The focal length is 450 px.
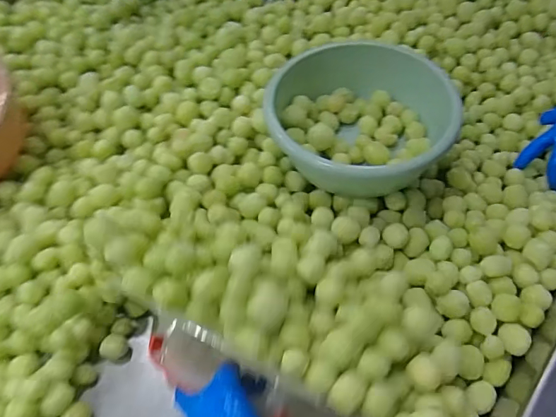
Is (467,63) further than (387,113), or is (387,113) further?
(467,63)

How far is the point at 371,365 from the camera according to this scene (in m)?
0.399

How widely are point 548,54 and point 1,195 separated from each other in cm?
86.7

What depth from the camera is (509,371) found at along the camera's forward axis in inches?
17.59

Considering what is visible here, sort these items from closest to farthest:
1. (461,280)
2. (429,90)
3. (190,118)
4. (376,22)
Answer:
1. (461,280)
2. (429,90)
3. (190,118)
4. (376,22)

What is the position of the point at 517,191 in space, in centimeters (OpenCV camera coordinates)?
(31.7, -2.2, 57.9)

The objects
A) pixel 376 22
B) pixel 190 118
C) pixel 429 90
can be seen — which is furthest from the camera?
pixel 376 22

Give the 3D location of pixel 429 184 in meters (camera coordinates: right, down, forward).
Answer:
(0.207, -0.032, 0.605)

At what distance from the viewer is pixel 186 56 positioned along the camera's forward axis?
0.713 meters

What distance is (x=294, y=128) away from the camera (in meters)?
0.594

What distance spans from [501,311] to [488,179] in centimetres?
20.5

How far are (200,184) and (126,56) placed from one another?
10.77 inches

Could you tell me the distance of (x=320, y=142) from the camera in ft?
1.929

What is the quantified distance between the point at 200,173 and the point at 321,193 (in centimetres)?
15.9

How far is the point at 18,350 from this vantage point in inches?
20.79

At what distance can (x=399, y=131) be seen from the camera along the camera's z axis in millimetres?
613

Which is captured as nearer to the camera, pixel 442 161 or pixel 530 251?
pixel 530 251

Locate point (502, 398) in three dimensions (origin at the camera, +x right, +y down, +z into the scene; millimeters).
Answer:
(224, 189, 437)

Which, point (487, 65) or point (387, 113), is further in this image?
point (487, 65)

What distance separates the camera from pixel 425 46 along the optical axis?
75.6cm

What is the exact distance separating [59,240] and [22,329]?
4.18 inches

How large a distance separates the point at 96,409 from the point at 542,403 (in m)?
0.443

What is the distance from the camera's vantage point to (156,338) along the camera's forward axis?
1.646 feet
